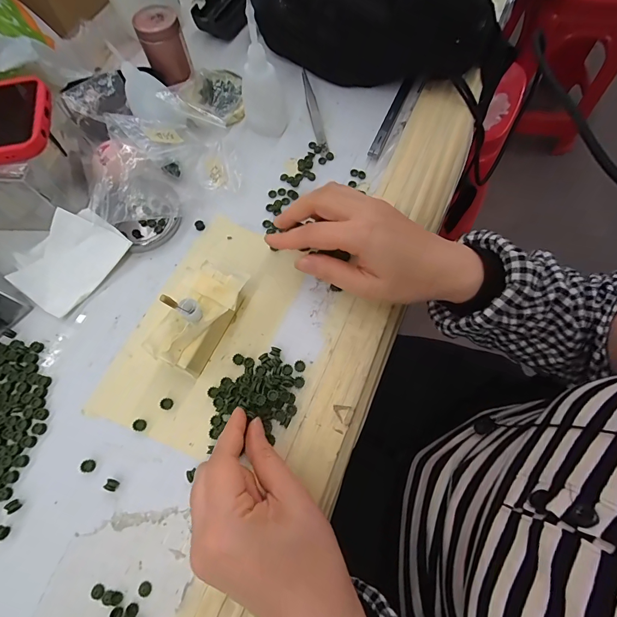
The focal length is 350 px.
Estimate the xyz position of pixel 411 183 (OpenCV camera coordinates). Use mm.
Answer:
(100, -121, 338)

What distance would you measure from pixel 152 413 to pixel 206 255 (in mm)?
142

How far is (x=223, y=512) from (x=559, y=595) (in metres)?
0.170

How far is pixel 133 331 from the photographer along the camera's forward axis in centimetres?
29.8

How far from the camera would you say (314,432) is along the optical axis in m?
0.264

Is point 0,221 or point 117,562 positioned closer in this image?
point 117,562

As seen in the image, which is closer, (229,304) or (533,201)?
(229,304)

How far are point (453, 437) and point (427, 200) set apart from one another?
0.780ft

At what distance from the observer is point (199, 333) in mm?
258

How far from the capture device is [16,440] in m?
0.262

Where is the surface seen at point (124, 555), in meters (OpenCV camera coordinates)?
(-0.126, 0.169, 0.239)

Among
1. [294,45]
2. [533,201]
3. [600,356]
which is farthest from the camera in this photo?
[533,201]

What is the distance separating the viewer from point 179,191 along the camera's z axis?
0.343 meters

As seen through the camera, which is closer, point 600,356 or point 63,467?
point 63,467

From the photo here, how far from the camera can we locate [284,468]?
0.222 m

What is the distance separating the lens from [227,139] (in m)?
0.365

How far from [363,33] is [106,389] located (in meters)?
0.408

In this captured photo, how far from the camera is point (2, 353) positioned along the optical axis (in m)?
0.288

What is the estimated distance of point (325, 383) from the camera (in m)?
0.277

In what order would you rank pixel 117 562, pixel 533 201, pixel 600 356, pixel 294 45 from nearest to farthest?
pixel 117 562
pixel 600 356
pixel 294 45
pixel 533 201

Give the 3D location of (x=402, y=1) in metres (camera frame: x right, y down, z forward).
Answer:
(0.088, -0.286, 0.325)

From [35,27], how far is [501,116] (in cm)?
84.9

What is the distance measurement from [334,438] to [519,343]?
0.191 metres
